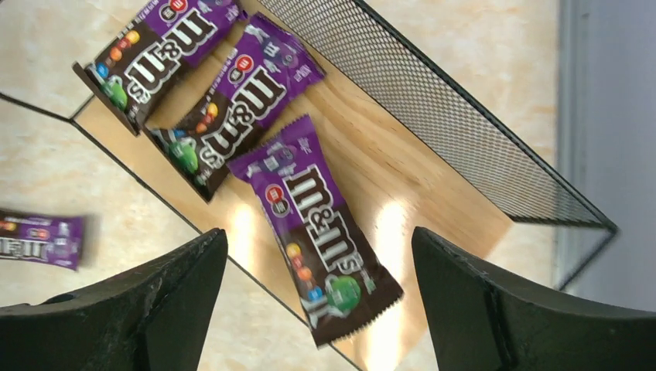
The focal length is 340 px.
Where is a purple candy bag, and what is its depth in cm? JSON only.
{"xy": [39, 237], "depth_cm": 37.8}
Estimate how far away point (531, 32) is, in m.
0.418
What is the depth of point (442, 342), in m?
0.113
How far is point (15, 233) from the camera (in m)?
0.377
